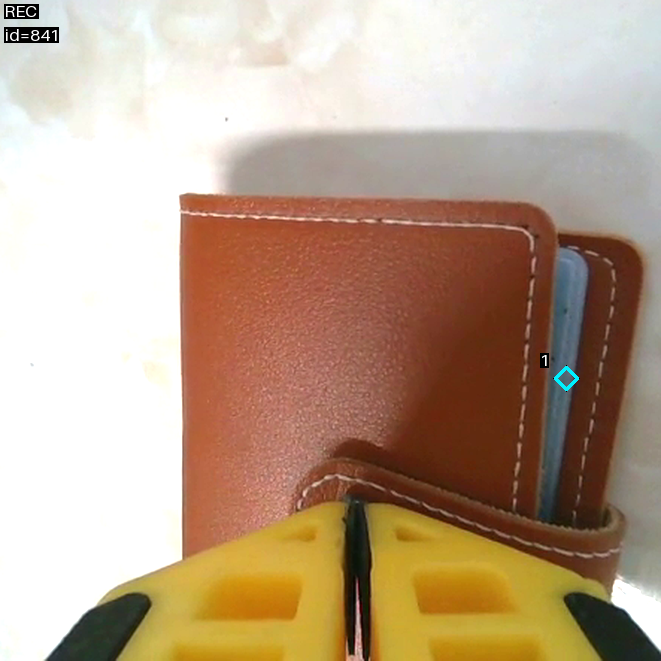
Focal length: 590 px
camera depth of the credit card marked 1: 3.3 in
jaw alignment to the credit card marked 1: right 1.2 in, up 1.0 in
